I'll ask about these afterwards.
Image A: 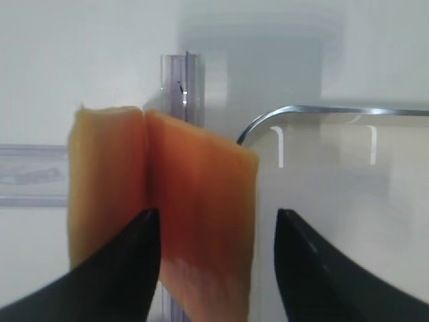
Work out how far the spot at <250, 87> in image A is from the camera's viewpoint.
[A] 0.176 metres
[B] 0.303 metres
A
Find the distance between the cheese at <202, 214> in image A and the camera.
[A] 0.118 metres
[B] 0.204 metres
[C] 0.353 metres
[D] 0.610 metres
A
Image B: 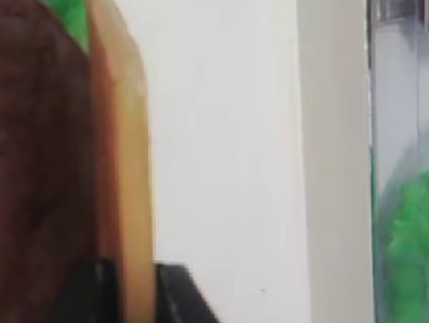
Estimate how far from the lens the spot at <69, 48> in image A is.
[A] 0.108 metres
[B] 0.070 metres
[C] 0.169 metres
C
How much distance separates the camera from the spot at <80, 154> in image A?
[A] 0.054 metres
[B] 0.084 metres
B
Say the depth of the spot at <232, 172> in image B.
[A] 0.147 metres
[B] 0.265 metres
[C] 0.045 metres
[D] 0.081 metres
B
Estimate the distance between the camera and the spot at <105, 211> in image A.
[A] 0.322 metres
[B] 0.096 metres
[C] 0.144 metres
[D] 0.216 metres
B
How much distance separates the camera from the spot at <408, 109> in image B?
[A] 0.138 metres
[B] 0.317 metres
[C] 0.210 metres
B
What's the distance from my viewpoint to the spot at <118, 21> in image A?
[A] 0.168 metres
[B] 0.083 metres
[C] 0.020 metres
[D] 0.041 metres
A
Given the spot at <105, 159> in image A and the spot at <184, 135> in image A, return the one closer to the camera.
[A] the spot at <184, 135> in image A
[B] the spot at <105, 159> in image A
B
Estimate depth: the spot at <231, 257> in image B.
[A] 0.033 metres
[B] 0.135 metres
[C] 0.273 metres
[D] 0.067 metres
C
